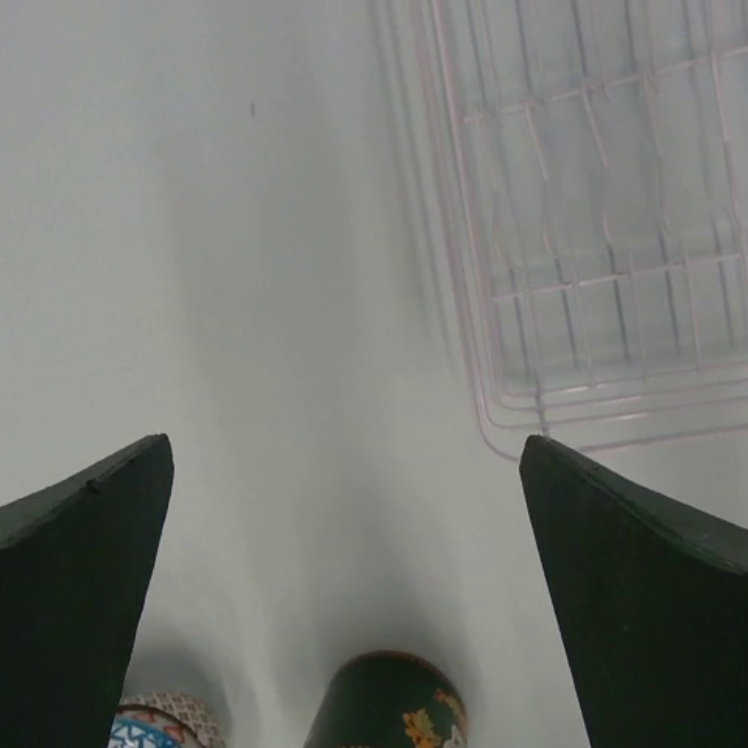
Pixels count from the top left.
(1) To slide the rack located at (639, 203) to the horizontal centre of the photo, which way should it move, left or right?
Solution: left
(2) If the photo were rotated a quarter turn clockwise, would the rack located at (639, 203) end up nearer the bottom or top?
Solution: bottom
